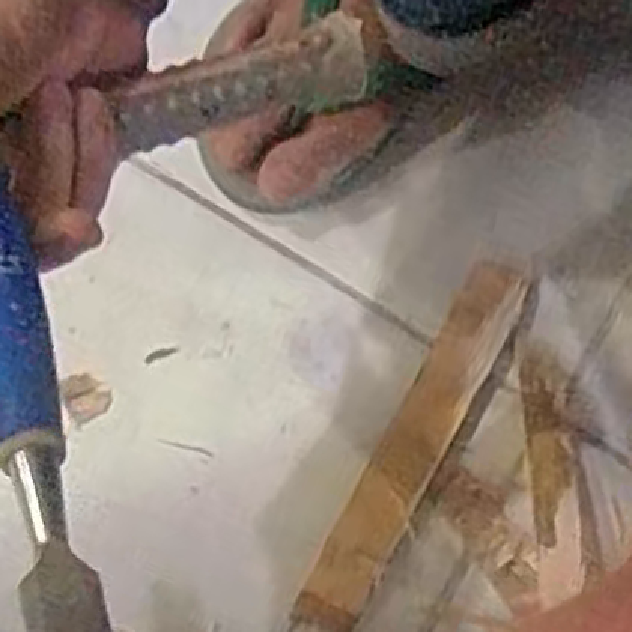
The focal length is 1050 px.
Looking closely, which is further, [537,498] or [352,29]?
[537,498]

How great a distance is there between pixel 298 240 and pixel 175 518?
6.46 inches

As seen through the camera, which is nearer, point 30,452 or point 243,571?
point 30,452

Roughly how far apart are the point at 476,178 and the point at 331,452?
0.17 m

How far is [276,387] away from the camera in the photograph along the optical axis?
548 millimetres

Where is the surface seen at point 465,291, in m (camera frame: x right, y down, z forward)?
(0.077, -0.012, 0.560)

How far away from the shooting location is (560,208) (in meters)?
0.58

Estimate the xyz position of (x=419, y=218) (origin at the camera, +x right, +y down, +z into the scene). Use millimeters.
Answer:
(54, -50, 576)

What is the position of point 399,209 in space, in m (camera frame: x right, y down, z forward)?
(0.044, -0.055, 0.579)

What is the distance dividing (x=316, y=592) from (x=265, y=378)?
0.12 metres

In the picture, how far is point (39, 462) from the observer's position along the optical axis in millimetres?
259

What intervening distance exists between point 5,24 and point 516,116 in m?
0.33

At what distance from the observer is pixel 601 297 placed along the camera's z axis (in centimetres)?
57.7

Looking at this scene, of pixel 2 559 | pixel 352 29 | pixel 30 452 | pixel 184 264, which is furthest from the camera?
pixel 184 264

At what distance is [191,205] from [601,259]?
0.22 m

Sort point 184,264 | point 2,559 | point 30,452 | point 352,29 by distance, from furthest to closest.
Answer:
point 184,264
point 2,559
point 352,29
point 30,452

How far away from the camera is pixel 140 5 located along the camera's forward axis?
39.2 centimetres

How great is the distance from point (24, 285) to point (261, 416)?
264 mm

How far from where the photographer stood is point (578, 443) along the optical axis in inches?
21.51

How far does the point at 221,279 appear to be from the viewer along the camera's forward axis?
0.56 m

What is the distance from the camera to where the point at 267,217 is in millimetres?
573

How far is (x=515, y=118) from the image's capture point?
59.2 centimetres
